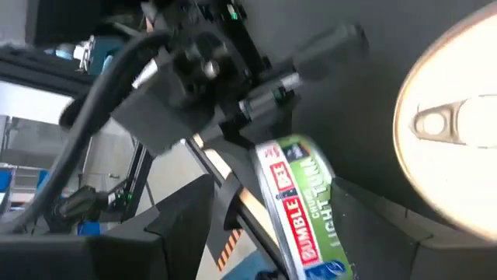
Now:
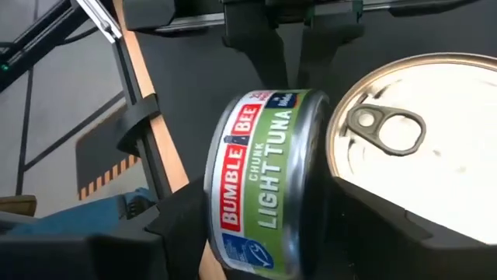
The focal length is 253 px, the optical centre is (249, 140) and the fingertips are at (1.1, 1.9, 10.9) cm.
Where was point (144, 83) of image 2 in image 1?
[220, 166]
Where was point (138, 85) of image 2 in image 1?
[217, 170]
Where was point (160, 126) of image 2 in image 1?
[249, 198]
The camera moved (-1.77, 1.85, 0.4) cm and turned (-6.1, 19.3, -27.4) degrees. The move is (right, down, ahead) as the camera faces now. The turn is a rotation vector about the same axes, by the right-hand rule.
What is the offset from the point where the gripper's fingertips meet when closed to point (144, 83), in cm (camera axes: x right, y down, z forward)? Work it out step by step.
In image 1: (220, 166)
Lens distortion: small
With the camera's turn undone = (220, 166) rotated by (6.1, -19.3, 27.4) degrees = (127, 101)
Shift in y = 101 - 83 = 18 px
Pixels from centre = 101 - 140 = -39 px
Depth = (focal length * move down - pixels from centre * move ahead) / shift = (253 * 1.85 - (-39) * 0.4) / 18 = (468.05 - (-15.6)) / 18 = 483.65 / 18 = 26.9 cm
Right of the camera = (x - centre x) * depth / focal length = (144 - 249) * 26.9 / 253 = -11.2 cm
Down from the camera = (y - centre y) * depth / focal length = (83 - 140) * 26.9 / 253 = -6.1 cm
From the fingertips = (right, down, depth) - fingertips = (-11.2, -6.1, 26.9) - (1.1, 1.9, 10.9) = (-12.3, -8.0, 16.0) cm
Between the fingers? no
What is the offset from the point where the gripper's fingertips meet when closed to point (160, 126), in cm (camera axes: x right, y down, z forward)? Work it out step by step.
In image 1: (249, 198)
Lens distortion: small
With the camera's turn undone = (249, 198) rotated by (6.1, -19.3, 27.4) degrees = (142, 146)
Shift in y = 146 - 126 = 20 px
Pixels from centre = 146 - 140 = 6 px
Depth = (focal length * move down - pixels from centre * move ahead) / shift = (253 * 1.85 - 6 * 0.4) / 20 = (468.05 - 2.4) / 20 = 465.65 / 20 = 23.3 cm
Right of the camera = (x - centre x) * depth / focal length = (160 - 249) * 23.3 / 253 = -8.2 cm
Down from the camera = (y - centre y) * depth / focal length = (126 - 140) * 23.3 / 253 = -1.3 cm
From the fingertips = (right, down, depth) - fingertips = (-8.2, -1.3, 23.3) - (1.1, 1.9, 10.9) = (-9.3, -3.2, 12.4) cm
Between the fingers? no
